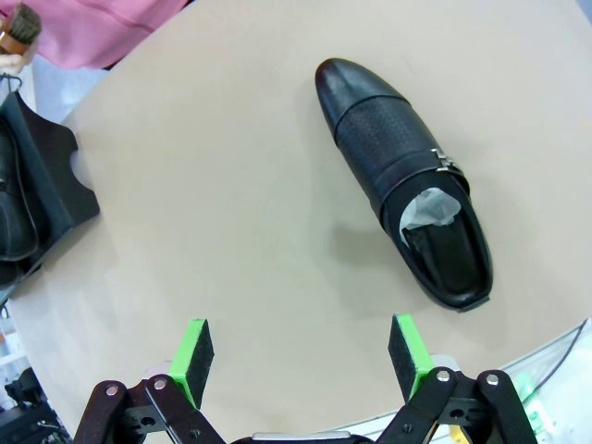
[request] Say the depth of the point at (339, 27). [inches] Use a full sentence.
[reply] Seen from the camera, the point at (339, 27) lies at a depth of 13.1 inches.
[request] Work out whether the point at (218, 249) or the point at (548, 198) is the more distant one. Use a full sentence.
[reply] Comparing the point at (218, 249) with the point at (548, 198), the object at greater depth is the point at (218, 249).
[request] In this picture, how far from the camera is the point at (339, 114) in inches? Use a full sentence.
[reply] In this image, the depth of the point at (339, 114) is roughly 12.0 inches.
